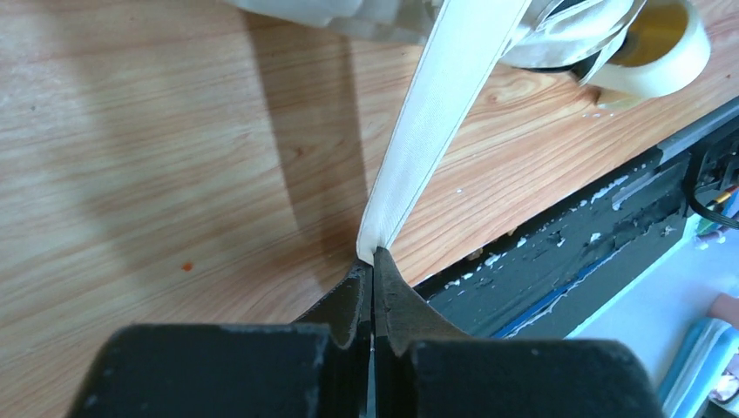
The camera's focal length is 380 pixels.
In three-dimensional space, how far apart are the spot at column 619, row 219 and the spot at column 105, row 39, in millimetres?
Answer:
I get 309 millimetres.
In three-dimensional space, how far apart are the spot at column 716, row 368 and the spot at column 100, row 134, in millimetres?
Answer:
I get 722 millimetres.
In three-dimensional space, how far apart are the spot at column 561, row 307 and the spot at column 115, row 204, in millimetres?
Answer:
I get 271 millimetres.
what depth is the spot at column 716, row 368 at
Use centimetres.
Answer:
Looks like 51.4 centimetres.
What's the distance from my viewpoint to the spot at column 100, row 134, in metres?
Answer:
Around 0.092 metres.
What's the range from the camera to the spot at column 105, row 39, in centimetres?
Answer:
8.5 centimetres, roughly.
